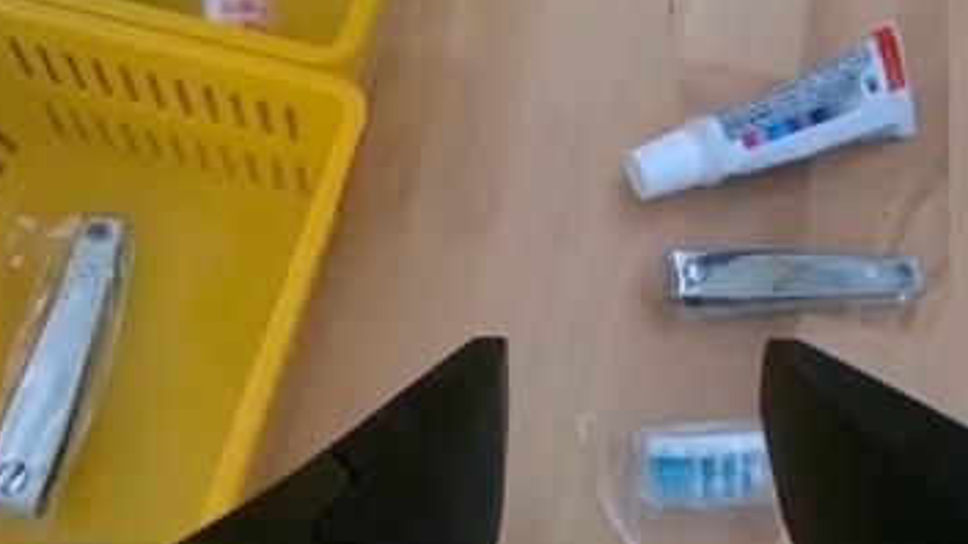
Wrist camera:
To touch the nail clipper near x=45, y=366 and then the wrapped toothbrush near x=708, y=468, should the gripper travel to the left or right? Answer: Right.
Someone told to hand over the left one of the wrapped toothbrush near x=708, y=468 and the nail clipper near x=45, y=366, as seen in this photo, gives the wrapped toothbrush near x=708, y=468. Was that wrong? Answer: Yes.
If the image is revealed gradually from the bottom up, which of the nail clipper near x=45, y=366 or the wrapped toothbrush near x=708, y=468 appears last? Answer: The nail clipper.
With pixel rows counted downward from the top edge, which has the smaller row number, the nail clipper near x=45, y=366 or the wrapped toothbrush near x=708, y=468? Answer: The nail clipper.
